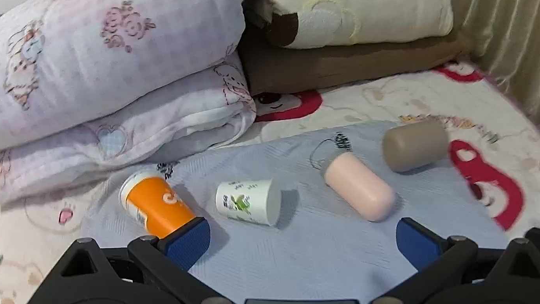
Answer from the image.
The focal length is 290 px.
Trimming the picture strip by strip from its top, does the charm survive longer than the orange cup at column 158, row 201?
A: no
B: yes
-> A
If this image were rotated a full 360 degrees, on which side of the charm would the orange cup at column 158, row 201 be, left or right?
A: left
B: right
-> A
Suppose a laser rangefinder on the camera measures both. Which reflection returns later, the orange cup at column 158, row 201 or the charm?
A: the orange cup
B: the charm
-> B
If this photo were rotated a quarter turn anticlockwise, which part would the orange cup at column 158, row 201 end up in, bottom or top?
A: bottom
B: top
-> A
